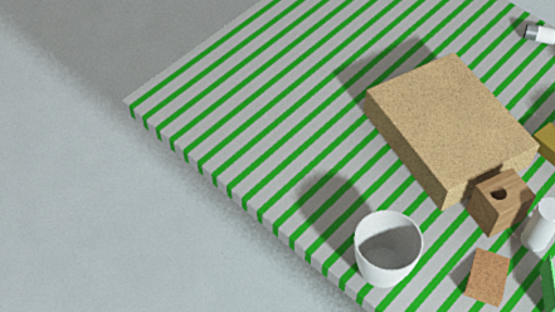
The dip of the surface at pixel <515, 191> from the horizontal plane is 0°.
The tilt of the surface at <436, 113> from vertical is 90°.
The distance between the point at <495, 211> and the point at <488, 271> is 7.9 cm.
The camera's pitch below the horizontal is 55°.
